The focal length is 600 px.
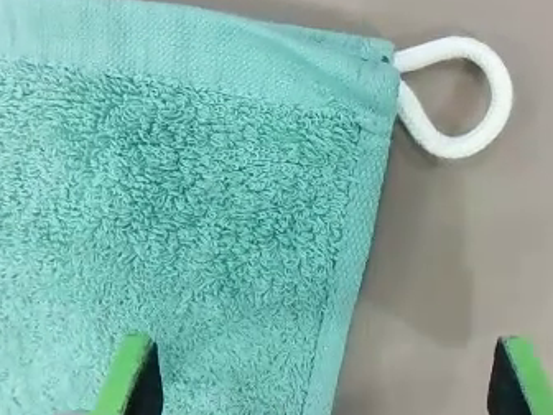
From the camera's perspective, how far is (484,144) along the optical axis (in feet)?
0.441

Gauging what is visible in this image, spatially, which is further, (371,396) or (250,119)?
(371,396)

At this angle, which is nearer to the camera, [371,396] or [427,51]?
[427,51]

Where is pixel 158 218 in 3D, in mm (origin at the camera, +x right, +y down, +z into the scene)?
(-30, 3, 148)

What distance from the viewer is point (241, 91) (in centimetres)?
13.7

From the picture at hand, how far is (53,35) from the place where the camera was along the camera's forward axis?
0.446 feet

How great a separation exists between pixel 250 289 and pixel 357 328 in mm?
30

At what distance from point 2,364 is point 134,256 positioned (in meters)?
0.064

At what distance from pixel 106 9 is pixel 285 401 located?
11.5 cm

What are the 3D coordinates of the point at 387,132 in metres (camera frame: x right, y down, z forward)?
(0.026, -0.017, 0.136)

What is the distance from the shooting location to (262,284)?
15.2 cm

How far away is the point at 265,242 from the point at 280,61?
0.147 ft

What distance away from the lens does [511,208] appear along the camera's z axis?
14.1 centimetres

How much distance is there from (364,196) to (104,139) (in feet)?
0.214

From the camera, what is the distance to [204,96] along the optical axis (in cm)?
13.8

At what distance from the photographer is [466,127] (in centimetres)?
13.6

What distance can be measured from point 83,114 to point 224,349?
0.072m

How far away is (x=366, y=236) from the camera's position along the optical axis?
146mm

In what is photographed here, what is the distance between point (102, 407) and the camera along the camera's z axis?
10.3cm

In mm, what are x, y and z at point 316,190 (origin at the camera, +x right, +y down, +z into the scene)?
(10, -4, 143)
